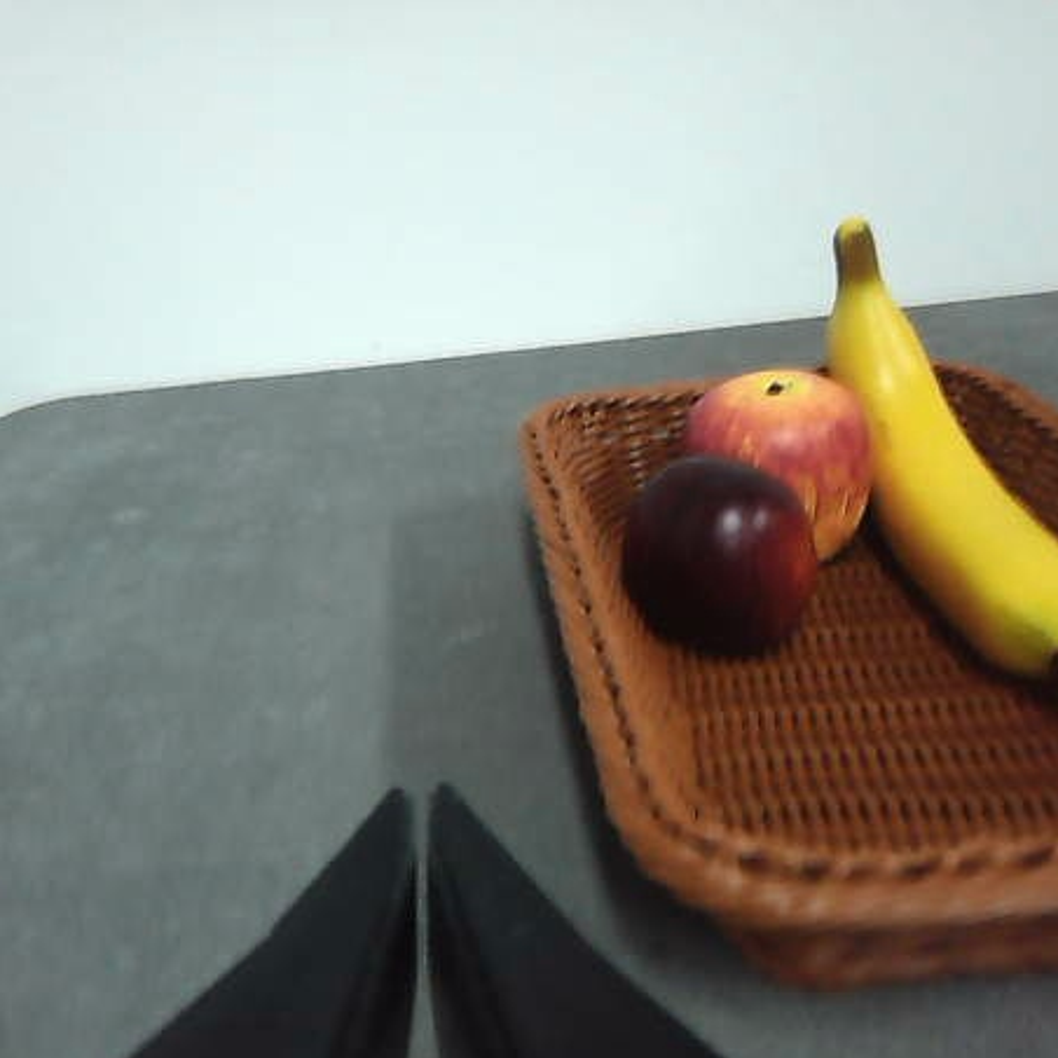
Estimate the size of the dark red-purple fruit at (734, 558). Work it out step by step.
Physical span ≈ 6.1 cm
Edge pixels: (628, 527), (812, 582)
Apparent span = √((812 - 628)² + (582 - 527)²) = 192 px
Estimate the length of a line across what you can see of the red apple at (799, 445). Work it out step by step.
Physical span ≈ 6.7 cm
Edge pixels: (721, 383), (865, 499)
Apparent span = √((865 - 721)² + (499 - 383)²) = 185 px
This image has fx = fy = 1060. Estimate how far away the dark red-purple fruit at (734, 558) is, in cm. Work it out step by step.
Depth = focal length · physical span / apparent span = 1060 · 6.1 / 192 = 33.7 cm
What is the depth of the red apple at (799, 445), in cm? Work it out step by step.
Depth = focal length · physical span / apparent span = 1060 · 6.7 / 185 = 38.4 cm
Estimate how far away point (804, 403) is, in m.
0.378
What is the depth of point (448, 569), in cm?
46.0
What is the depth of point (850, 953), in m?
0.236
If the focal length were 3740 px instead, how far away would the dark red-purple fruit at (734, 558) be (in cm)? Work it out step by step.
Depth = focal length · physical span / apparent span = 3740 · 6.1 / 192 = 118.8 cm
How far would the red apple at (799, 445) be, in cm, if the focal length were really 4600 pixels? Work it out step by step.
Depth = focal length · physical span / apparent span = 4600 · 6.7 / 185 = 166.6 cm
